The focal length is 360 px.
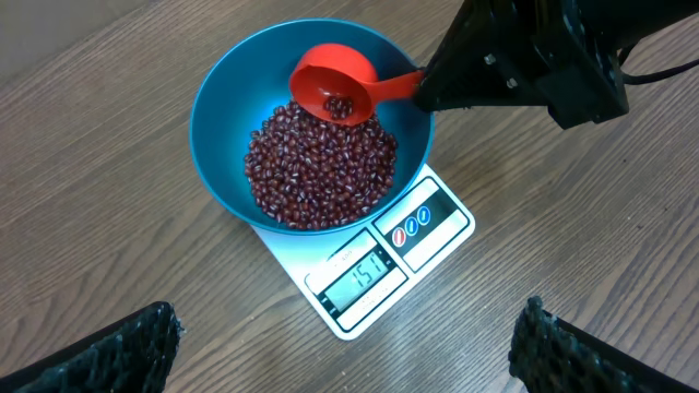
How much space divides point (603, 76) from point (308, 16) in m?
0.338

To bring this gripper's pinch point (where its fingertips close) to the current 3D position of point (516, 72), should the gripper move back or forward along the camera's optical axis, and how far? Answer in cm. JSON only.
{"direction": "forward", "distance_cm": 8.4}

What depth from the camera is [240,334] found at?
0.966 ft

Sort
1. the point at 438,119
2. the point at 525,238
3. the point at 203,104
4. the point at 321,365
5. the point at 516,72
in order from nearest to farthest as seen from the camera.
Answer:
the point at 516,72
the point at 203,104
the point at 321,365
the point at 525,238
the point at 438,119

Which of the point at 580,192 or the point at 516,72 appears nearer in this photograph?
the point at 516,72

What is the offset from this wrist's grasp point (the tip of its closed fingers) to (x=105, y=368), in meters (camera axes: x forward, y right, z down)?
(-0.027, -0.047, 0.000)

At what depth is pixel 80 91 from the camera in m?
0.378

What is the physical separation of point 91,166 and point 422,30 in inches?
14.69

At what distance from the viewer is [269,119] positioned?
305 mm

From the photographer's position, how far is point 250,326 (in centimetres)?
29.6

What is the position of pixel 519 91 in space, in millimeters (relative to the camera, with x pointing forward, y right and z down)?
(190, 91, -57)

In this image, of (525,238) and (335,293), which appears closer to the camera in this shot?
(335,293)

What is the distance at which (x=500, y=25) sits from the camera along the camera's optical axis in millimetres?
158

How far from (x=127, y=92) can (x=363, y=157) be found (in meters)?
0.278

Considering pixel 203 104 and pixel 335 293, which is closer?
pixel 203 104

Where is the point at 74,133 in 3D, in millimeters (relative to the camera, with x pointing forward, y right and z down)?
(361, -284, -66)

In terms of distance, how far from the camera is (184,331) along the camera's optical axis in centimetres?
29.6

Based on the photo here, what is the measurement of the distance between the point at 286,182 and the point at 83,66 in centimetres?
30.3

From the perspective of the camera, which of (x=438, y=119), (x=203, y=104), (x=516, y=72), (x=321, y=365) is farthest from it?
(x=438, y=119)

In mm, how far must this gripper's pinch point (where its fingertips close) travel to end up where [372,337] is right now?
213

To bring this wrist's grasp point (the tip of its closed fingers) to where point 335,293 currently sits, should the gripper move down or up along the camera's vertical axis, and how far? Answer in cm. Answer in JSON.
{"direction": "down", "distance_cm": 4.4}

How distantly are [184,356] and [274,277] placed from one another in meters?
0.096

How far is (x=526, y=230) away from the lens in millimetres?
316

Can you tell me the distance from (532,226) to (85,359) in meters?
0.330

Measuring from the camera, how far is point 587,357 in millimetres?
68

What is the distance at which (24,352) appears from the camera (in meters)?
0.294

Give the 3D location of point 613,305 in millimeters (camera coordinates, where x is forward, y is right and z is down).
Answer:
(295, 220, 90)
